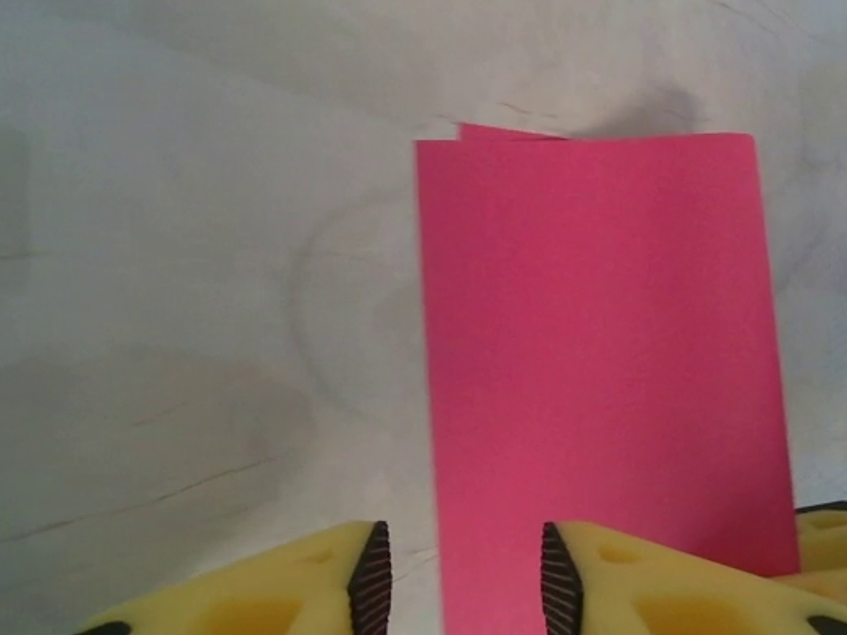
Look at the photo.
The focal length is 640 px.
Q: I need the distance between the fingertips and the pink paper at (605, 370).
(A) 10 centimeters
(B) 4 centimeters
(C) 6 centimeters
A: (C) 6 centimeters
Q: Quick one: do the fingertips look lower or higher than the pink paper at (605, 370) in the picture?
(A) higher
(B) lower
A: (B) lower
